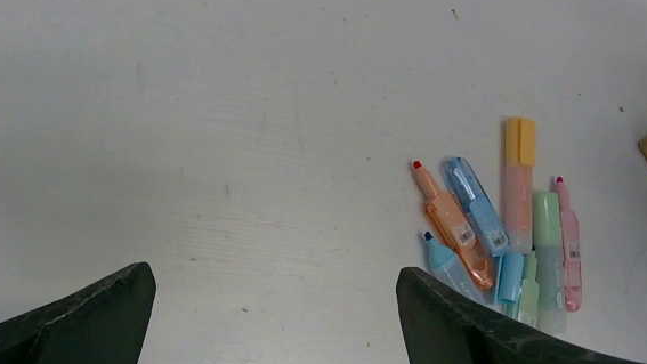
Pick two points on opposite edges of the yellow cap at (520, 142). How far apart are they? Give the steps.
Actual span ≈ 2.4 cm
Opposite edges: (506, 142), (534, 142)
Span in the image = 534 - 506 = 28 px
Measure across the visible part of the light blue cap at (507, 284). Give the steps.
Actual span ≈ 4.1 cm
Opposite edges: (504, 303), (513, 252)
Span in the image = √((513 - 504)² + (303 - 252)²) = 52 px
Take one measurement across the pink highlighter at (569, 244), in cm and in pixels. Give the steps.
Actual span ≈ 11.1 cm
Opposite edges: (564, 182), (576, 309)
Span in the image = √((576 - 564)² + (309 - 182)²) = 128 px
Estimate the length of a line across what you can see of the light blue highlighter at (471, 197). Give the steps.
Actual span ≈ 8.7 cm
Opposite edges: (450, 159), (503, 253)
Span in the image = √((503 - 450)² + (253 - 159)²) = 108 px
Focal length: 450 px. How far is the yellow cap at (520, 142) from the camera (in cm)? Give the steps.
Depth = focal length · actual span / span in the image = 450 · 2.4 / 28 = 38.6 cm
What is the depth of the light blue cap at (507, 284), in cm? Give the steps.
Depth = focal length · actual span / span in the image = 450 · 4.1 / 52 = 35.5 cm
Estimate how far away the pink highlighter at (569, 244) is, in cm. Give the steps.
Depth = focal length · actual span / span in the image = 450 · 11.1 / 128 = 39.0 cm
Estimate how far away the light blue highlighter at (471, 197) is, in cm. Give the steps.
Depth = focal length · actual span / span in the image = 450 · 8.7 / 108 = 36.2 cm
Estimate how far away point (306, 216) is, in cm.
31.9
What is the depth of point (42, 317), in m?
0.097
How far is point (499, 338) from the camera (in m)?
0.084
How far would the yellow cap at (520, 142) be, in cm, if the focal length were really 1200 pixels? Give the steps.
Depth = focal length · actual span / span in the image = 1200 · 2.4 / 28 = 102.9 cm
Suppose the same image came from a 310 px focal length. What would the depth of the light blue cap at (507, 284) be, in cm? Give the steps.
Depth = focal length · actual span / span in the image = 310 · 4.1 / 52 = 24.4 cm
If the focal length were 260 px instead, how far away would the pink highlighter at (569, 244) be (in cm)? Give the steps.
Depth = focal length · actual span / span in the image = 260 · 11.1 / 128 = 22.5 cm
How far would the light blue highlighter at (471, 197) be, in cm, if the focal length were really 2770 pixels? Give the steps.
Depth = focal length · actual span / span in the image = 2770 · 8.7 / 108 = 223.1 cm
